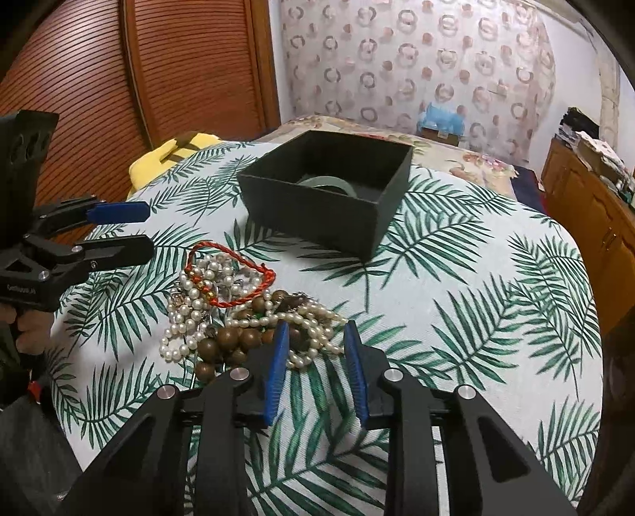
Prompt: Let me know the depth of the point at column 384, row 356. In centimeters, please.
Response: Depth: 9.1 centimeters.

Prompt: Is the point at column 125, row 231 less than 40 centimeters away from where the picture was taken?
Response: Yep.

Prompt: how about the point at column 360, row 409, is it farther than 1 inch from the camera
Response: Yep.

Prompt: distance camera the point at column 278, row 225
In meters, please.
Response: Depth: 0.218 meters.

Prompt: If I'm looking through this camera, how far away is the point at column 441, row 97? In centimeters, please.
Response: I'd say 139.5 centimeters.

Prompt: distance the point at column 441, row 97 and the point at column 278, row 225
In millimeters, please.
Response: About 2034 millimeters, straight-line.

